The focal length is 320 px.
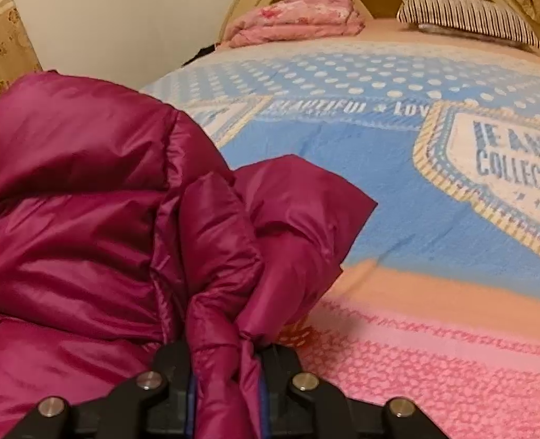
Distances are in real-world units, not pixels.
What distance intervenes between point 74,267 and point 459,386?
8.66 inches

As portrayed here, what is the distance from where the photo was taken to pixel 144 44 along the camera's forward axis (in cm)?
178.4

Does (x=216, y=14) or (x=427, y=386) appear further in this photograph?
(x=216, y=14)

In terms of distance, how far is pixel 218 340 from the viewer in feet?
0.296

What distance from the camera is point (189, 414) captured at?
67 millimetres

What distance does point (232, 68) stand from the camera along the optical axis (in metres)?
0.897

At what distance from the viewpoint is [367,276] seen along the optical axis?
0.790ft

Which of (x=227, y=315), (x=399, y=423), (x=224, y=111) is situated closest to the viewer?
(x=399, y=423)

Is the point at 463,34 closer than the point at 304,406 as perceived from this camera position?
No

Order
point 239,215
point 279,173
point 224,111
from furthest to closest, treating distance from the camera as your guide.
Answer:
point 224,111, point 279,173, point 239,215

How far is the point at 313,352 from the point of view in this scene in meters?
0.199

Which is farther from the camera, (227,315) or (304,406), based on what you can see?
(227,315)

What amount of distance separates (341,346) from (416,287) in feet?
0.249

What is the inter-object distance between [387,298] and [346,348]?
5.1 cm

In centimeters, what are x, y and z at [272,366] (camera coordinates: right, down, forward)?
(0.2, 4.2, 8.7)

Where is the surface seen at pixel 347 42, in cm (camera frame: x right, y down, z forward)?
(27.9, -59.4, 95.0)

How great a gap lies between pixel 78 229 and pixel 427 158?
14.40 inches

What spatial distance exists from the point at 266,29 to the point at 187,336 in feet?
4.410

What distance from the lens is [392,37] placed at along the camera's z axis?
97.5 cm

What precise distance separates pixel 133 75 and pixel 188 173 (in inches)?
80.28

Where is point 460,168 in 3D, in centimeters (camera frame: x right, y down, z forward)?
(22.5, -6.1, 32.6)

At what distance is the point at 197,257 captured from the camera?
0.369ft

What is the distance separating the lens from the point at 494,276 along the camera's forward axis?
0.214 meters
